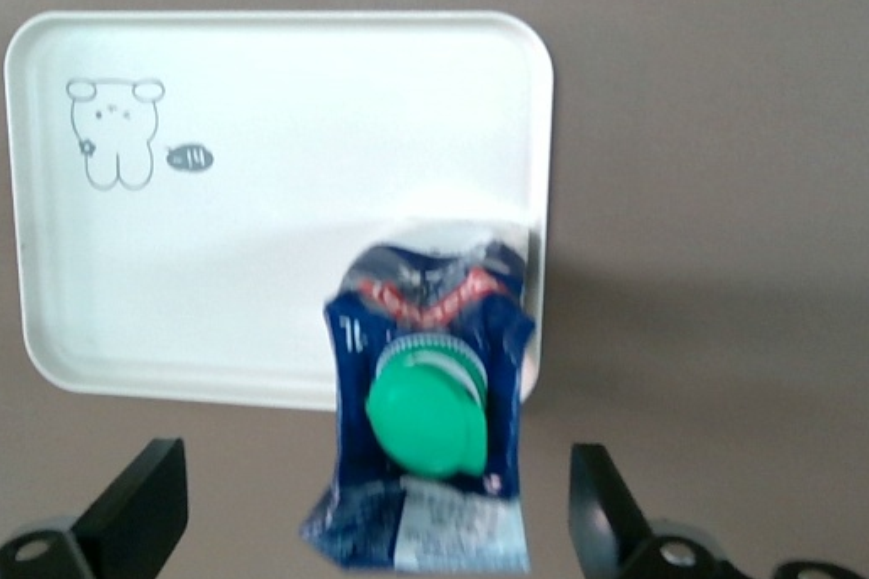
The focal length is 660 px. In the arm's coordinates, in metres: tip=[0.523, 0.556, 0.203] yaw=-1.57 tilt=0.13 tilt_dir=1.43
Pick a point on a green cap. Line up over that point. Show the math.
Green cap: at (429, 389)
Going straight down, the gripper lands at: (402, 416)
Error right in the picture ≈ 0.008 m
Error up in the picture ≈ 0.008 m
Picture right, in the arm's axes = (cos(yaw), sin(yaw)) = (cos(-1.57), sin(-1.57)) = (0.001, -1.000)
Picture up, in the arm's axes = (-sin(yaw), cos(yaw)) = (1.000, 0.001)
Move = error right * picture right + error up * picture up = 0.008 * (0.001, -1.000) + 0.008 * (1.000, 0.001) = (0.008, -0.008) m
Goal = tip + move = (0.523, 0.556) + (0.008, -0.008) = (0.531, 0.548) m
Distance to move = sqrt(0.008^2 + (-0.008)^2) = 0.011 m
Lined up before moving (within 0.02 m)? 0.011 < 0.02, so yes
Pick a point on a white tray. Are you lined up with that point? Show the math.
White tray: at (193, 220)
Going straight down, the gripper lands at: (402, 416)
Error right in the picture ≈ -0.147 m
Error up in the picture ≈ 0.041 m
Picture right, in the arm's axes = (cos(yaw), sin(yaw)) = (cos(-1.57), sin(-1.57)) = (0.001, -1.000)
Picture up, in the arm's axes = (-sin(yaw), cos(yaw)) = (1.000, 0.001)
Move = error right * picture right + error up * picture up = -0.147 * (0.001, -1.000) + 0.041 * (1.000, 0.001) = (0.041, 0.147) m
Goal = tip + move = (0.523, 0.556) + (0.041, 0.147) = (0.564, 0.703) m
Distance to move = sqrt(0.041^2 + 0.147^2) = 0.153 m
Lined up (within 0.02 m)? 0.153 >= 0.02, so no
